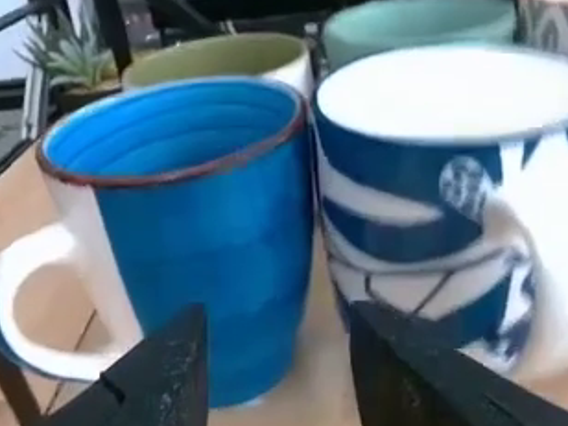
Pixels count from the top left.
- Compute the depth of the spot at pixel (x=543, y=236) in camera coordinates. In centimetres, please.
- 14.2cm
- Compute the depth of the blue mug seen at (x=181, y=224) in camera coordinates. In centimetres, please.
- 16.0cm
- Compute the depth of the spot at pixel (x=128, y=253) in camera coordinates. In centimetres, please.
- 16.6cm
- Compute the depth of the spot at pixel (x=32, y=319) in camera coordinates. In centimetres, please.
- 27.6cm
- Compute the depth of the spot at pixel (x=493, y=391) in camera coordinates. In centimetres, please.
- 7.4cm
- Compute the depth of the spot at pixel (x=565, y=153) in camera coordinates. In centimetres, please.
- 15.4cm
